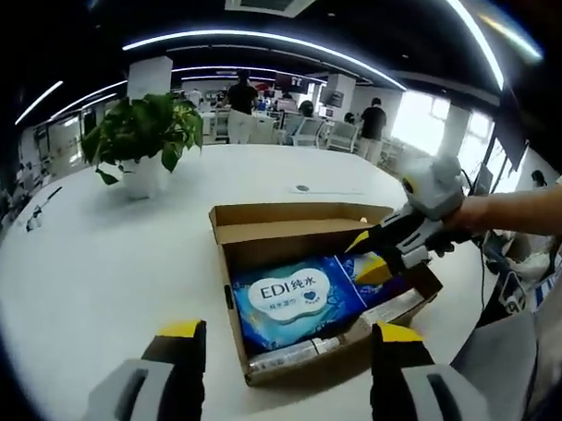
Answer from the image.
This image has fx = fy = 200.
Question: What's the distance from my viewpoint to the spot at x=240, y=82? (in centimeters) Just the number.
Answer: 220.6

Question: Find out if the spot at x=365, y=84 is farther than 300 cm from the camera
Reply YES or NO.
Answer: YES

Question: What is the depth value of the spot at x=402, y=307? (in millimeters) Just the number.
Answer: 196

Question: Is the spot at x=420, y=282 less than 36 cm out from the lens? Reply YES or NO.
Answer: YES

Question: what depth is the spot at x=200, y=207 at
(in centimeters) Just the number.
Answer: 45.0

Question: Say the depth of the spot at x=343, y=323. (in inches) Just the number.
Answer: 8.3

